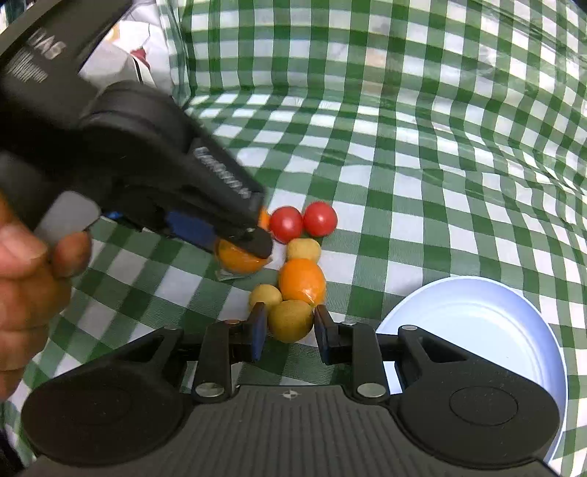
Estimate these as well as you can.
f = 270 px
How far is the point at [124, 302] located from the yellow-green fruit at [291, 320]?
about 16.1 cm

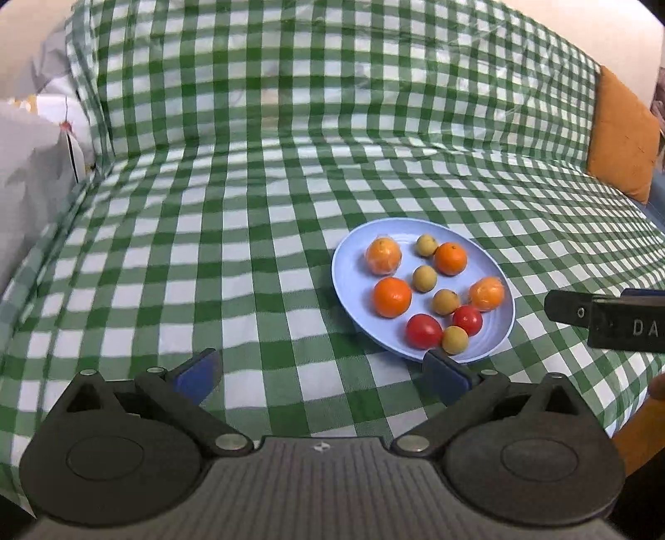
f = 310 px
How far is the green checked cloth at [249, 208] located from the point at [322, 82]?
about 32.5 cm

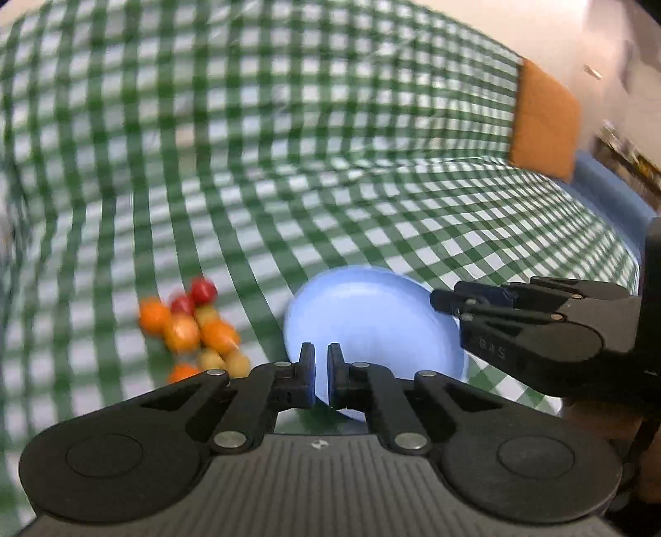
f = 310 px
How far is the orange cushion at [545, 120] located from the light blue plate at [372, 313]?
about 111.8 cm

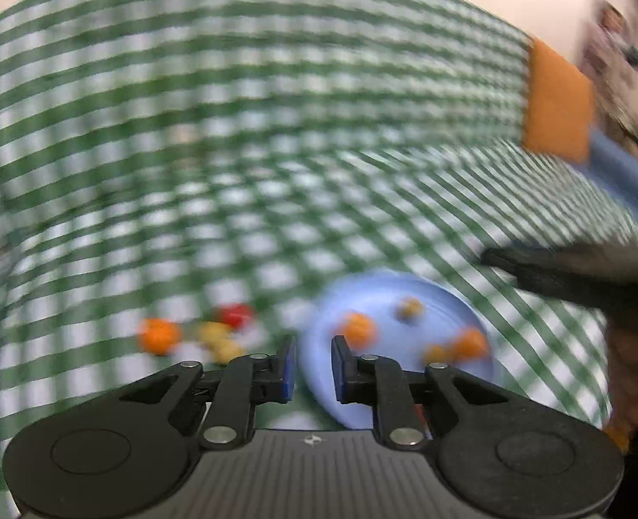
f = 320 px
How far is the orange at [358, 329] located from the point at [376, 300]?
about 7.4 cm

